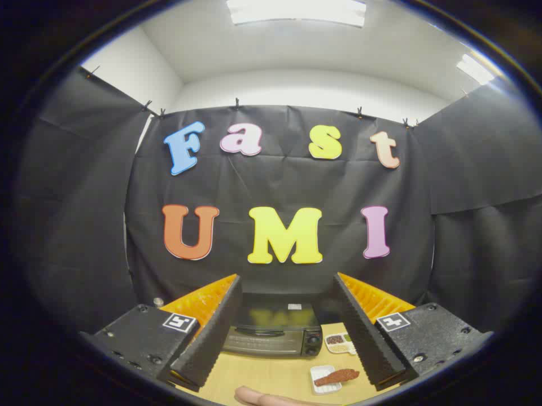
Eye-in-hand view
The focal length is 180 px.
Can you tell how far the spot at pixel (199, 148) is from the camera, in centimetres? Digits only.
91.7
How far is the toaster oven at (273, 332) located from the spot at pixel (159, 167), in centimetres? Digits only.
104.7
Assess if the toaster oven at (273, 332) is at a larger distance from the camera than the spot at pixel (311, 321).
no
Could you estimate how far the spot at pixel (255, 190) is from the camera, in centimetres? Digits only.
86.9
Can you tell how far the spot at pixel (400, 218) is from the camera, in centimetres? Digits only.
79.6
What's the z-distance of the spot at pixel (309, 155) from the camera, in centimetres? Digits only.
90.2
